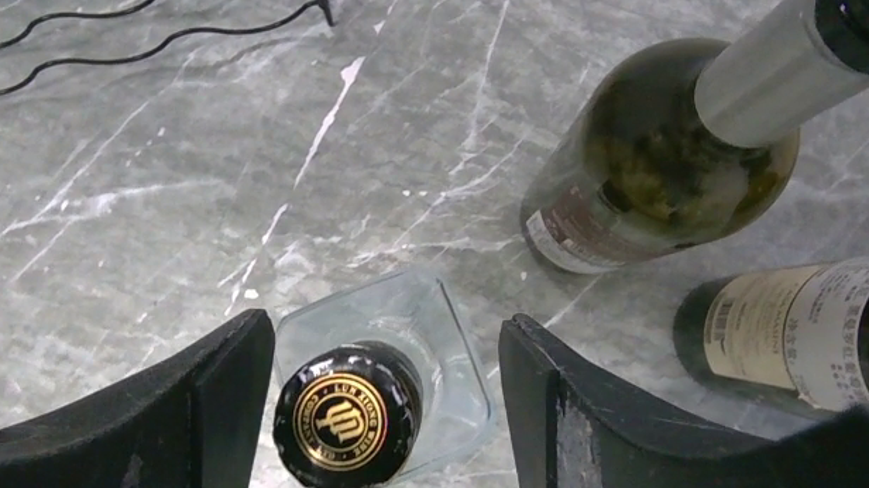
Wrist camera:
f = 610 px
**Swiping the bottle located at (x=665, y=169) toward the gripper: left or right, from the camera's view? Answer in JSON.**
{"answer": "left"}

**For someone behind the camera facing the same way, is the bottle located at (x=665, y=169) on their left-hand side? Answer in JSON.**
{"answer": "no"}

